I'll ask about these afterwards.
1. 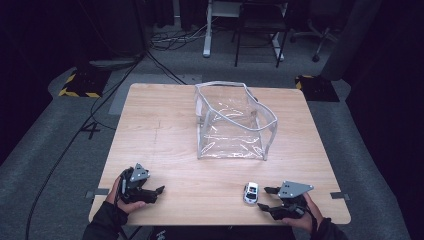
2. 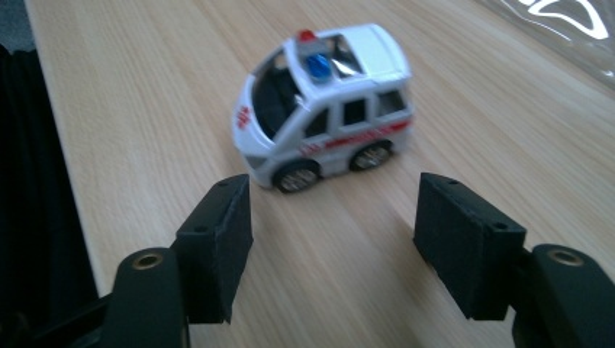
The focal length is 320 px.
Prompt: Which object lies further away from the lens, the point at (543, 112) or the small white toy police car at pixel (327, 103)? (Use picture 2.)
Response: The point at (543, 112), I'd say.

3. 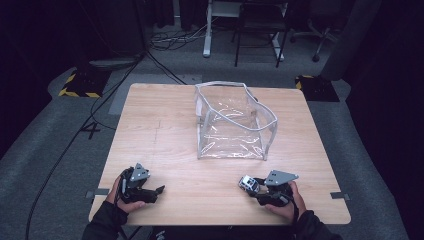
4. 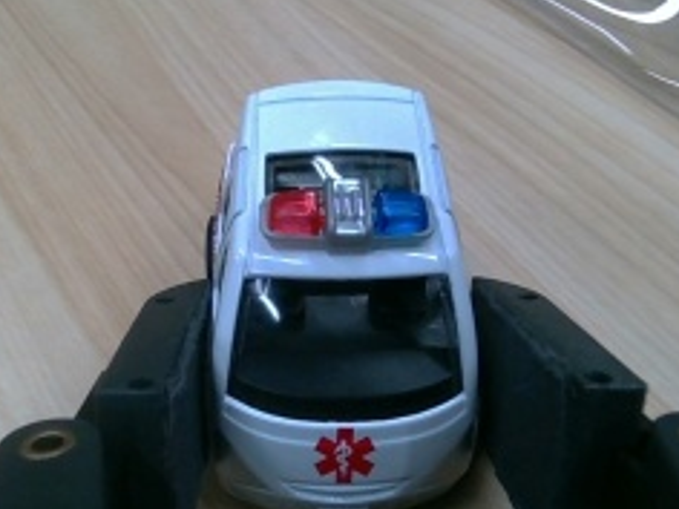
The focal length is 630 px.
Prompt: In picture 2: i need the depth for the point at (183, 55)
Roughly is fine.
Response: It's 6 inches away.

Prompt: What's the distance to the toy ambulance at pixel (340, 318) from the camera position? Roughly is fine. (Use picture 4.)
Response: 3 inches from the camera.

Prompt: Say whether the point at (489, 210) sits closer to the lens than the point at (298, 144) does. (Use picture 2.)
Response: Yes.

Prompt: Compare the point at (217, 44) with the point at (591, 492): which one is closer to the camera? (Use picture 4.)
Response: The point at (591, 492) is in front.

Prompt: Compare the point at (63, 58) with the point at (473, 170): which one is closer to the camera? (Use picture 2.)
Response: The nearer one is the point at (473, 170).

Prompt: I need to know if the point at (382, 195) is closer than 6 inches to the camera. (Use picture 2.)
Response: Yes.

